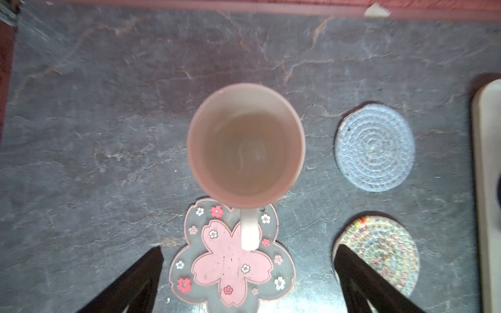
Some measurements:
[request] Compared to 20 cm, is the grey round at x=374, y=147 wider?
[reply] No.
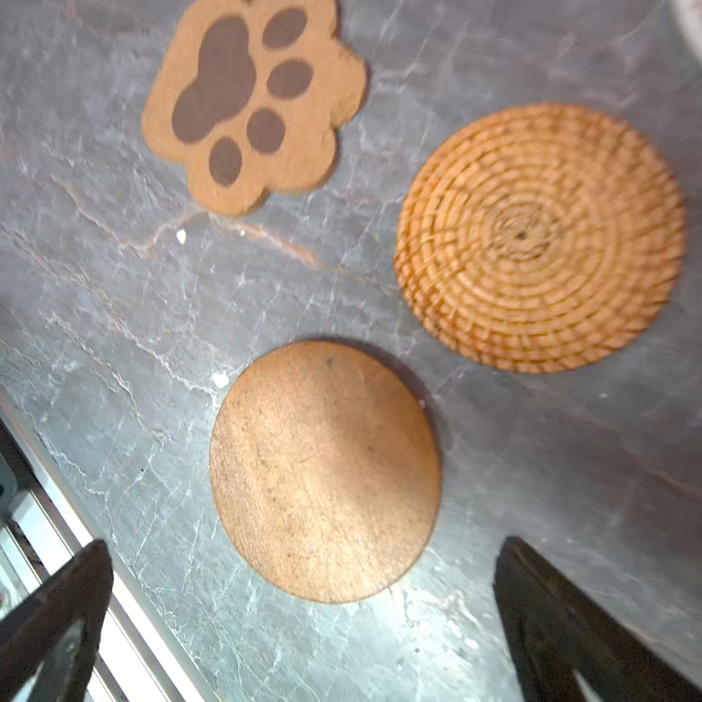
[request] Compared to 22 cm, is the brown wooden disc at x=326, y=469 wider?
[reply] No.
